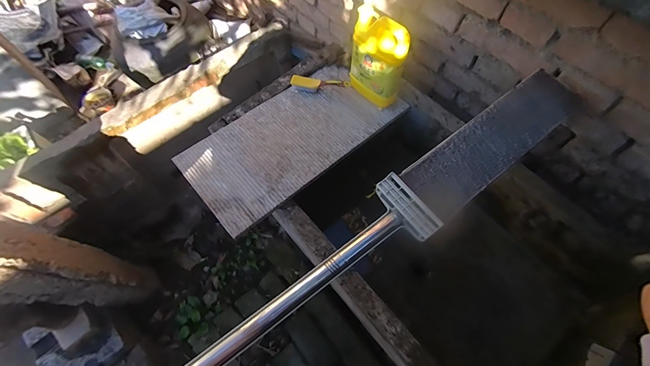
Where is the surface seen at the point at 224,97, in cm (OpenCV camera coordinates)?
(-42.1, -35.7, 132.1)

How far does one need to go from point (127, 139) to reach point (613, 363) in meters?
1.340

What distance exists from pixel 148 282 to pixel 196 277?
0.191 metres

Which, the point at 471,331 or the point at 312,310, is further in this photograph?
the point at 312,310

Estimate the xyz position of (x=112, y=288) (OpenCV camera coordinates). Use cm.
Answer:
(-75.6, 37.4, 112.4)

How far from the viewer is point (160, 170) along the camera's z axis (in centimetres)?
135.0

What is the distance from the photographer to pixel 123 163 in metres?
1.196

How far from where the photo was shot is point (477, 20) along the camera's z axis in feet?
2.401

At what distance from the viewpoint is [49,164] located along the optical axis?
0.999m

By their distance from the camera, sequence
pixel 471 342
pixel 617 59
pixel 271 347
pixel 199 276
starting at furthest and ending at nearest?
pixel 199 276
pixel 271 347
pixel 471 342
pixel 617 59

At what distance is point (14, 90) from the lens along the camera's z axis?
4.537 feet

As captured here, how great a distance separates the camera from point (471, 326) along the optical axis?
0.815m

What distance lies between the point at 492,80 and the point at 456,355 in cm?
69.8

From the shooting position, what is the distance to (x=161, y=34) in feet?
4.314

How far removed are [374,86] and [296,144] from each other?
0.839 ft

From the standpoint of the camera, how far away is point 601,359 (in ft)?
1.089

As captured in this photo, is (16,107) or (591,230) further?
(16,107)

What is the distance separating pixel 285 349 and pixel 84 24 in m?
1.968

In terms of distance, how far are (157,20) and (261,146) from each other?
36.36 inches

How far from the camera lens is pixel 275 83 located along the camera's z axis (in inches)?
35.80

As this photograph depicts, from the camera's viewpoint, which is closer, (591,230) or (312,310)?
(591,230)

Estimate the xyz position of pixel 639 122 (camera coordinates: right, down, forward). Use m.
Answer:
(0.606, -0.117, 0.609)

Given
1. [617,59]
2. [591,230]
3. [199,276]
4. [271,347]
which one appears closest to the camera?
[617,59]
